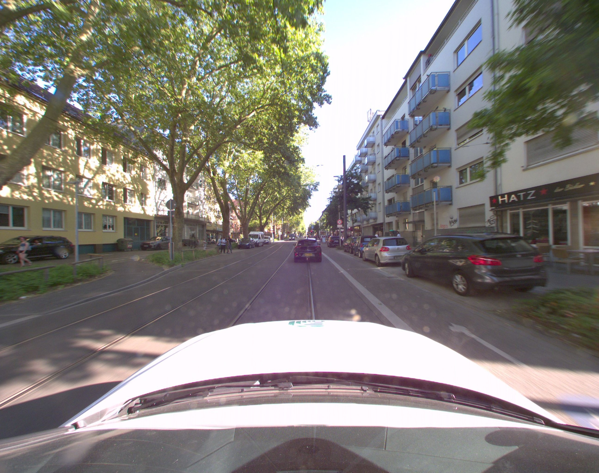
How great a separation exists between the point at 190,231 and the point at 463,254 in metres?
46.1

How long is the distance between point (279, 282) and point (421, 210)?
18.6 metres

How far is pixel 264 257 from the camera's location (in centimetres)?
1759

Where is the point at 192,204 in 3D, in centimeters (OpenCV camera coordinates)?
(-2109, -572, 4234)

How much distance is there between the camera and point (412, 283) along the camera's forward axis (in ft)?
24.5

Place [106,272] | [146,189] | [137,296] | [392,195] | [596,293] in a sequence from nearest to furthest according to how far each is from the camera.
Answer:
[596,293], [137,296], [106,272], [392,195], [146,189]

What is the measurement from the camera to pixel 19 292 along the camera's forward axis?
253 inches

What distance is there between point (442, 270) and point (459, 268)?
0.49m

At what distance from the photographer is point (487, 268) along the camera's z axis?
526 centimetres

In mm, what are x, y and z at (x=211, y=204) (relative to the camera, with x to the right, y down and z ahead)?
(-20993, -6982, 50746)

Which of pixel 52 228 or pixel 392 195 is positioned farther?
pixel 392 195

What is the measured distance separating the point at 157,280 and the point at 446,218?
18.8 metres

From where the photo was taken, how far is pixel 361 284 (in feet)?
23.7

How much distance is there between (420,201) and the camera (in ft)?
59.5

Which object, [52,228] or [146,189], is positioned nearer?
[52,228]

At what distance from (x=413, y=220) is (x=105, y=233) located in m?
32.0

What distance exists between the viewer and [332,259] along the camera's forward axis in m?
14.8

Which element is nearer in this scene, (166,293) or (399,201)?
(166,293)

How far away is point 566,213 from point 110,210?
115 ft

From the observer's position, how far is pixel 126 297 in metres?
6.13

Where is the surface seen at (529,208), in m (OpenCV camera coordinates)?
(10.76, -1.27, 10.69)

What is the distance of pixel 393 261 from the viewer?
10.9m

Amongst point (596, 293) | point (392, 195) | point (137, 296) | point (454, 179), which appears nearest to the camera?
point (596, 293)
